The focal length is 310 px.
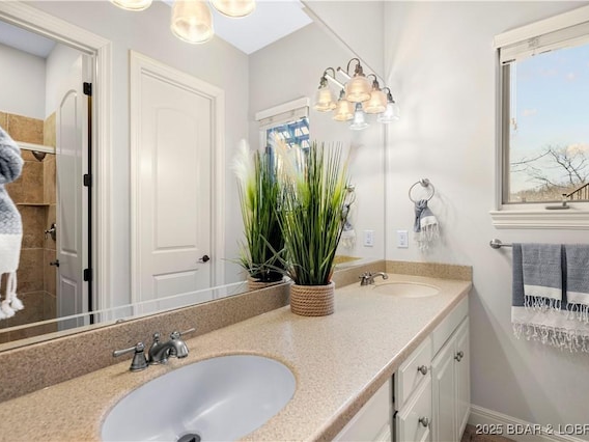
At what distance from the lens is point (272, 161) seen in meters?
1.22

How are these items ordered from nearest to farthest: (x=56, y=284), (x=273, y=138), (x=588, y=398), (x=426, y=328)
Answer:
(x=56, y=284)
(x=426, y=328)
(x=273, y=138)
(x=588, y=398)

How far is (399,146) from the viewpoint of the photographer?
2058 mm

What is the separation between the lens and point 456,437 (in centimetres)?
149

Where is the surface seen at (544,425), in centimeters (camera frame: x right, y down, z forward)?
(131, 108, 161)

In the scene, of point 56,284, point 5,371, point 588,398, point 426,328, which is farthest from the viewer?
point 588,398

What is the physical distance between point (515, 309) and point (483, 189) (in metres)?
0.66

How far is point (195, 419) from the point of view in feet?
2.55

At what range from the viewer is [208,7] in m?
0.98

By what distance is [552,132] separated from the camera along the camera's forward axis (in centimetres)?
164

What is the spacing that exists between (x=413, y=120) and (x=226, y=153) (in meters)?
1.41

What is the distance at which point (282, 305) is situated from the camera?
1.29 meters

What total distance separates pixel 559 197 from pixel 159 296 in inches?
77.2

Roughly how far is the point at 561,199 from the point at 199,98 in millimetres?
1835

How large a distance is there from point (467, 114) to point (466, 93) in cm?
12

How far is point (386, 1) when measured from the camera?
2.10m

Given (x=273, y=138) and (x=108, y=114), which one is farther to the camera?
(x=273, y=138)

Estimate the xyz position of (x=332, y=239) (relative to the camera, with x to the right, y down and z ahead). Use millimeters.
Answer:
(150, 73, 1218)

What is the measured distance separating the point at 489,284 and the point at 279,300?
1.27m

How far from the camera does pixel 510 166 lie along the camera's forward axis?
5.74 ft

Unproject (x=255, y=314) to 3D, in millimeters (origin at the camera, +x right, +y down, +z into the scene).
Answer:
(-149, 357, 1162)

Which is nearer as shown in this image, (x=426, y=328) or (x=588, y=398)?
(x=426, y=328)

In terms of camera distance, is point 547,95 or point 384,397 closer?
point 384,397
